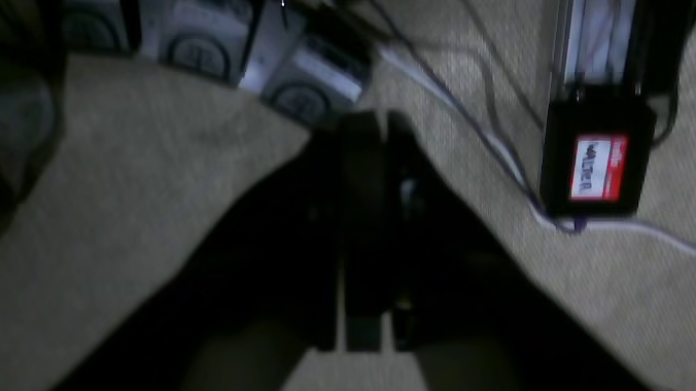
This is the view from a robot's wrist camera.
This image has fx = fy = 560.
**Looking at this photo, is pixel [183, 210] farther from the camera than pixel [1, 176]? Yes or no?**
Yes

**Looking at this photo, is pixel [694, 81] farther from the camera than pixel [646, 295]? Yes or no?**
No

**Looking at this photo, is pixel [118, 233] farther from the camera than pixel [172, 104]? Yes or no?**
Yes

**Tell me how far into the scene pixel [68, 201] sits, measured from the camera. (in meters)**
Approx. 0.785 m

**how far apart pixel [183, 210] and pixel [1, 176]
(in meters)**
Approx. 0.221 m

